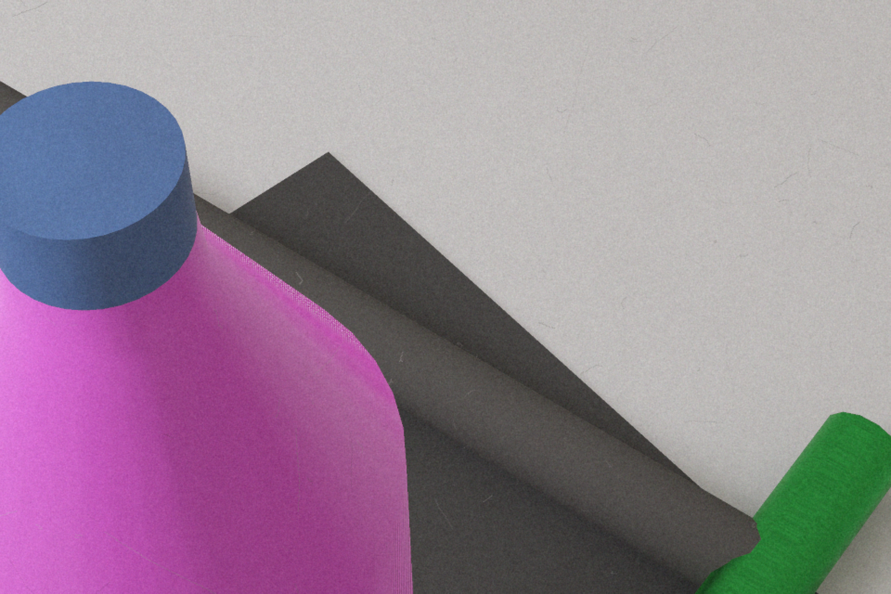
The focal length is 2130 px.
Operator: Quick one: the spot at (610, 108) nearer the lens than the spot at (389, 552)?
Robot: no
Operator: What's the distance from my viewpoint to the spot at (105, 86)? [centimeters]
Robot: ~30.9 centimeters
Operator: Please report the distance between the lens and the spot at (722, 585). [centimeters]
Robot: ~58.4 centimeters
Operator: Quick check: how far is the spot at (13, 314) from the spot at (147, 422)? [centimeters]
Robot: ~2.5 centimeters
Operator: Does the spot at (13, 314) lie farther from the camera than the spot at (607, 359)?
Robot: no
